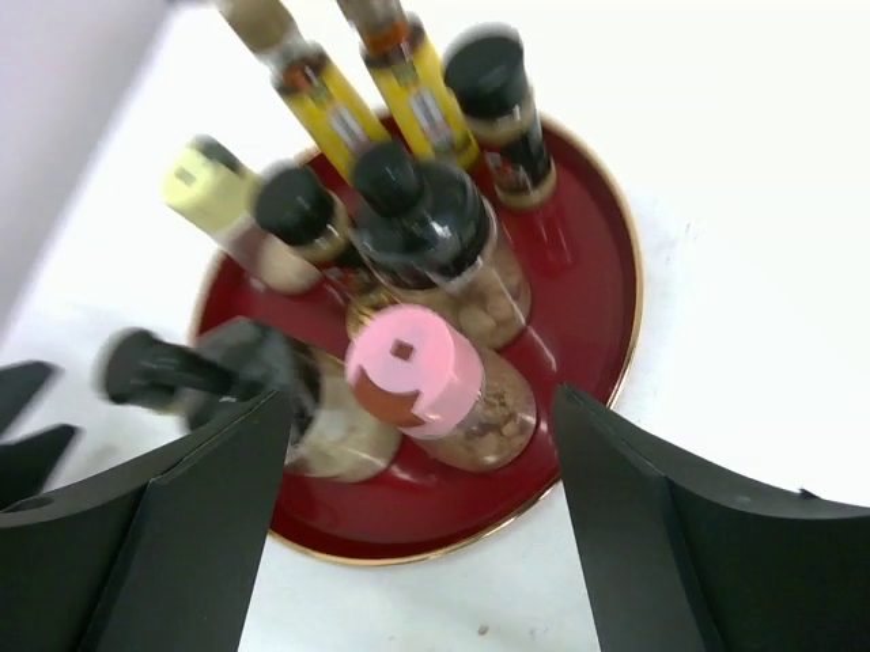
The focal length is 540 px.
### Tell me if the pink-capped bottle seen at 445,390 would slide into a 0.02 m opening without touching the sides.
Nope

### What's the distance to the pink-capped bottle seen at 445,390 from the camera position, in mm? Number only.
201

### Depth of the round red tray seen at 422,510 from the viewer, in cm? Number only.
29.5

